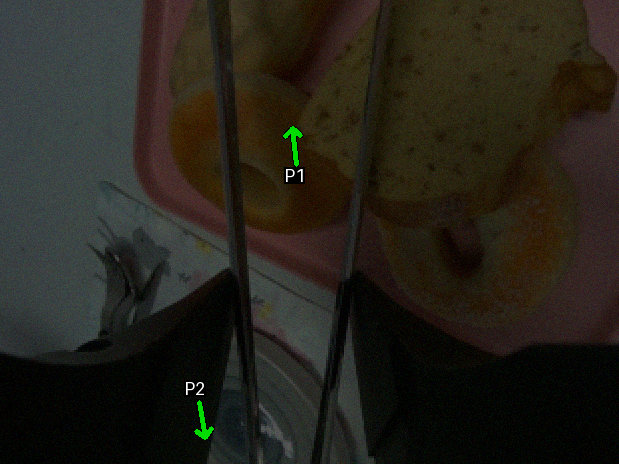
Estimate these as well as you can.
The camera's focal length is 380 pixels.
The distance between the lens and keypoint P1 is 6.5 inches.
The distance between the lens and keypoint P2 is 4.0 inches.
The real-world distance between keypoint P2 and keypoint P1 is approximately 4.8 inches.
